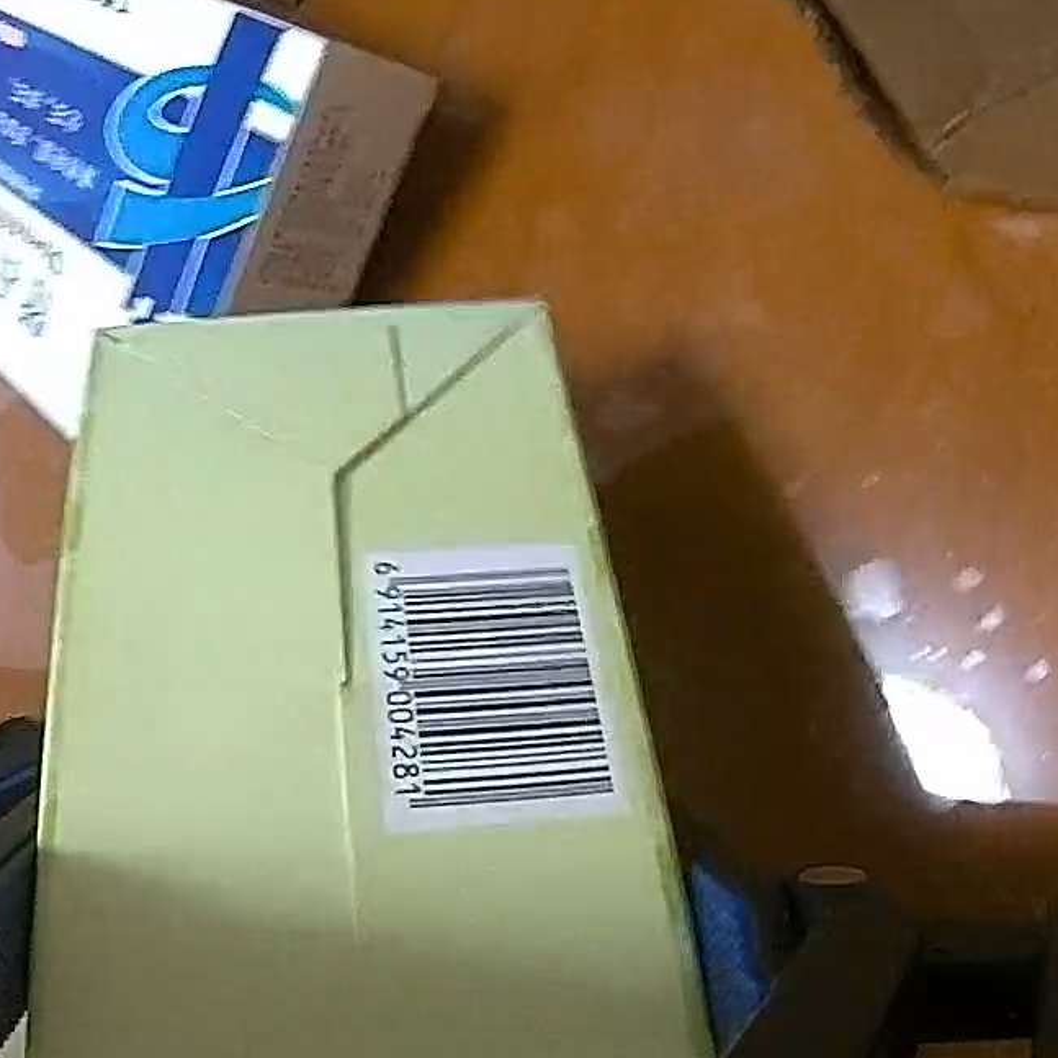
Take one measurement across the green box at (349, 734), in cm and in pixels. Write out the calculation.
True size ≈ 6.3 cm
Edge pixels: (47, 739), (648, 731)
Size in the image = sqrt((648 - 47)^2 + (739 - 731)^2) = 601 px
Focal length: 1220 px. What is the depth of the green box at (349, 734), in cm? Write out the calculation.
Distance = focal length * true size / size in the image = 1220 * 6.3 / 601 = 12.8 cm
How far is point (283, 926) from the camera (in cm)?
11.5
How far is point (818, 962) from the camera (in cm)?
8.2
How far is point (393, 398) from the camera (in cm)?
14.7
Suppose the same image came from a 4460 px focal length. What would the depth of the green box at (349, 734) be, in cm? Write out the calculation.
Distance = focal length * true size / size in the image = 4460 * 6.3 / 601 = 46.8 cm
